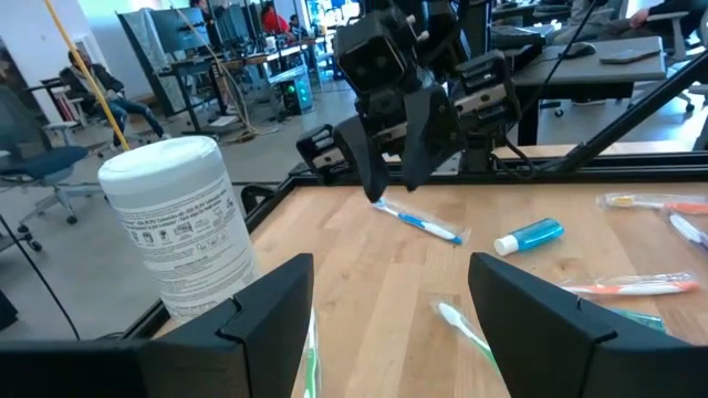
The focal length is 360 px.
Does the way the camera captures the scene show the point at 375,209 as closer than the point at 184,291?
No

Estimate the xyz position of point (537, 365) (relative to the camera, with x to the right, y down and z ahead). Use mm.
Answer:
(37, 33, 73)

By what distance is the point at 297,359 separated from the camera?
0.089 meters

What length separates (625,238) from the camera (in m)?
0.444

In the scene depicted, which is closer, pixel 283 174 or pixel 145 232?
pixel 145 232

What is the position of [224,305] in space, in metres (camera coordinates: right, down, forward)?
(-0.027, 0.021, 0.072)

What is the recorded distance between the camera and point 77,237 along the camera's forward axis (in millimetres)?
2605

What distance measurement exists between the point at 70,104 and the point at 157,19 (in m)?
1.448

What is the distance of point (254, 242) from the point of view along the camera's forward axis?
57.3cm

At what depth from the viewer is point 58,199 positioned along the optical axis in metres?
2.991

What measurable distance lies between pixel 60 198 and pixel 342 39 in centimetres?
364.7

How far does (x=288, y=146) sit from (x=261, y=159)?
1.141ft

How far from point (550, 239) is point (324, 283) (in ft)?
0.967

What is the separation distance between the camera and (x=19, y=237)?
2500 mm

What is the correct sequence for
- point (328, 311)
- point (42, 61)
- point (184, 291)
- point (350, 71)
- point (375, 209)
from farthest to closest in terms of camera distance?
point (42, 61) → point (375, 209) → point (328, 311) → point (184, 291) → point (350, 71)

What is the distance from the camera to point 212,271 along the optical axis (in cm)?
34.5

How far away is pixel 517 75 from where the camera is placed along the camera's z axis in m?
1.057

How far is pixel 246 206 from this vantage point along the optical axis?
0.694 meters

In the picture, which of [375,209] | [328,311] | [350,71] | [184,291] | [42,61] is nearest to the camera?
[350,71]

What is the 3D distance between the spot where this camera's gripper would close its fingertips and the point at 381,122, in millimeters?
205

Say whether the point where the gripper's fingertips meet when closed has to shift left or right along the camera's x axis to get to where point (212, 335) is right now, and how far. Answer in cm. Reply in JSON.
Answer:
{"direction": "left", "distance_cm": 3.4}

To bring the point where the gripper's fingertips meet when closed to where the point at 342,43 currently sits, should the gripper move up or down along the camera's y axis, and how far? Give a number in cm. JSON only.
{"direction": "up", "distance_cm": 14.1}

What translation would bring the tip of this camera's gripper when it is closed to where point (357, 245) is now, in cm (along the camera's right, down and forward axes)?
(-0.9, 4.4, 41.4)

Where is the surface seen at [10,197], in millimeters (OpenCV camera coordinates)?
(-3237, -48, 3318)

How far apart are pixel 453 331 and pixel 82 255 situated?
2758 millimetres

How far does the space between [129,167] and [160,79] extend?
493.1 cm

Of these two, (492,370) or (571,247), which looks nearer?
(492,370)
